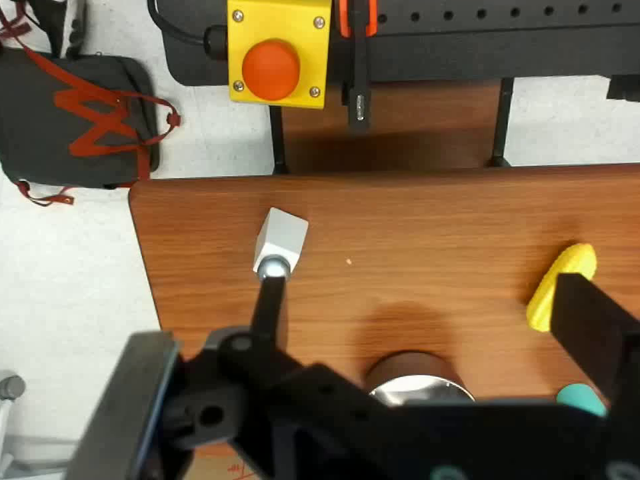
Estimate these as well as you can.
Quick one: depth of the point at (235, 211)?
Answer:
42.6 cm
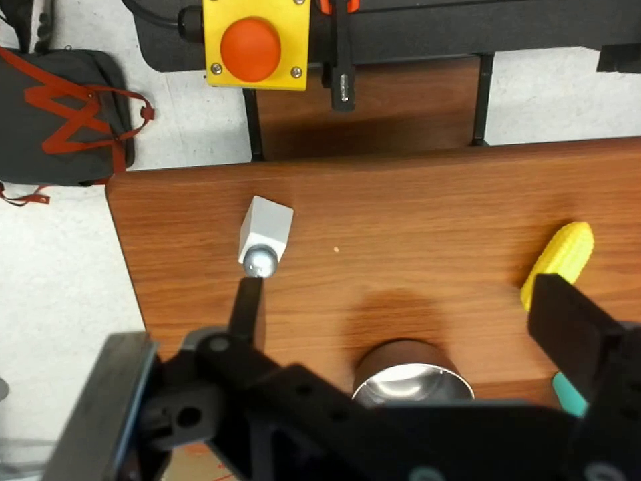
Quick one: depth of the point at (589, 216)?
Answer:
42.1 cm
